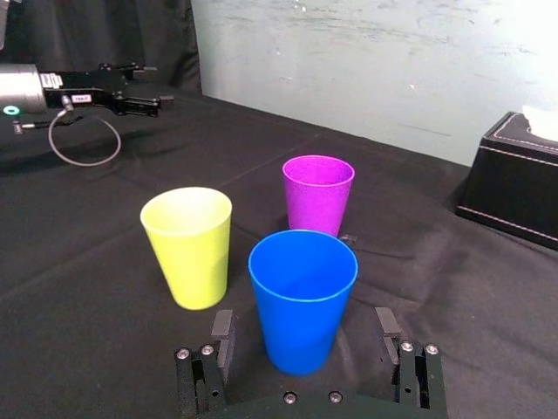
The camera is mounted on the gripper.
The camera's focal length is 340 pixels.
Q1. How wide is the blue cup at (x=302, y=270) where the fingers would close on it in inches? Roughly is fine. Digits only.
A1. 2

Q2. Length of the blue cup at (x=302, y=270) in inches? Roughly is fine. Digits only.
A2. 4

